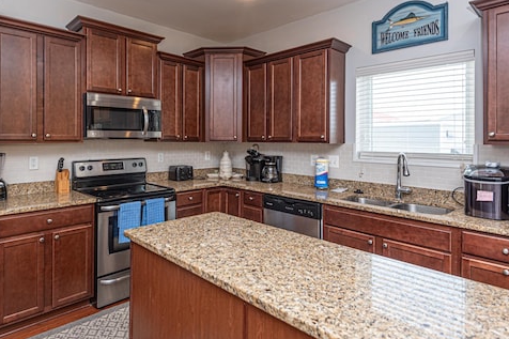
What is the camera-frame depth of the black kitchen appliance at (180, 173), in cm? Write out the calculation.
Edges: (167, 172), (193, 172)
Actual span across the view ≈ 30.8 cm
Span in pixels = 193 - 167 = 26 px
Focal length ≈ 340 px
Depth = focal length · actual span / span in pixels = 340 · 30.8 / 26 = 402.8 cm
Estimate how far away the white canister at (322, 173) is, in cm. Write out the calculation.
Edges: (322, 157), (321, 190)
Actual span across the view ≈ 33.0 cm
Span in pixels = √((322 - 321)² + (190 - 157)²) = 33 px
Depth = focal length · actual span / span in pixels = 340 · 33.0 / 33 = 340.0 cm
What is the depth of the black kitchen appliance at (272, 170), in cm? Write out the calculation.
Edges: (271, 155), (271, 182)
Actual span across the view ≈ 31.7 cm
Span in pixels = 182 - 155 = 27 px
Depth = focal length · actual span / span in pixels = 340 · 31.7 / 27 = 399.2 cm
